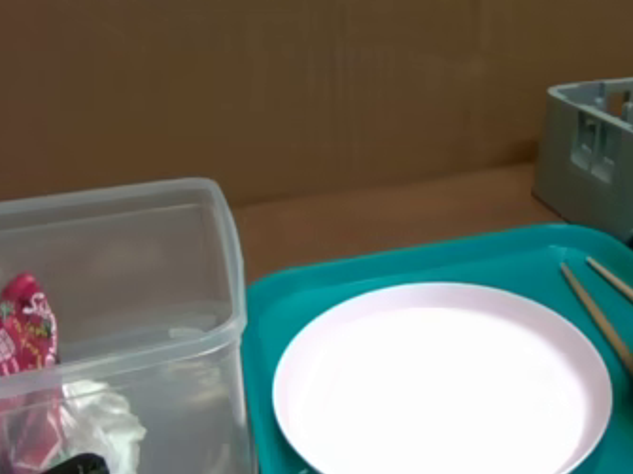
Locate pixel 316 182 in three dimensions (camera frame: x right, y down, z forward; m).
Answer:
(0.002, -0.055, 0.636)

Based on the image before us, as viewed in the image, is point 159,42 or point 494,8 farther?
point 494,8

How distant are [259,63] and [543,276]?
316 millimetres

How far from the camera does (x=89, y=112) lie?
0.570 meters

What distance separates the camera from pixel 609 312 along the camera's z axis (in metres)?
0.402

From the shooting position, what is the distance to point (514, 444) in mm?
304

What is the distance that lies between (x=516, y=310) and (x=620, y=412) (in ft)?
0.307

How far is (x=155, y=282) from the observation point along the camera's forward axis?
1.386 feet

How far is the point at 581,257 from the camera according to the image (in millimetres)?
469

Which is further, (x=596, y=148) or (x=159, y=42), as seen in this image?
(x=159, y=42)

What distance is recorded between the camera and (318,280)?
0.462 m

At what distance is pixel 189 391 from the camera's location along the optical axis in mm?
260

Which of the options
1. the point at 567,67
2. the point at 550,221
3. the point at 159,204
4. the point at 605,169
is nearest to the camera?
the point at 159,204

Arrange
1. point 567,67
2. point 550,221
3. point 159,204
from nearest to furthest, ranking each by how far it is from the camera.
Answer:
point 159,204 → point 550,221 → point 567,67

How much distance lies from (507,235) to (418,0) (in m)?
0.244

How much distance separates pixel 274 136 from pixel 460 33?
0.679 ft

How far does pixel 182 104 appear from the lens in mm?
580

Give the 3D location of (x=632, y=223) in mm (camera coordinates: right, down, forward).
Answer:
(247, -11, 450)

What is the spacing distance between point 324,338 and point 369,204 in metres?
0.247

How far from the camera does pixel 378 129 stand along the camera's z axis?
0.624 metres

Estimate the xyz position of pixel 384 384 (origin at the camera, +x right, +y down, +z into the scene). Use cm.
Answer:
(4.1, 8.7, 35.8)

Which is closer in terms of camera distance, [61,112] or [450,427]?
[450,427]

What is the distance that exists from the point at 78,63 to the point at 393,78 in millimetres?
276
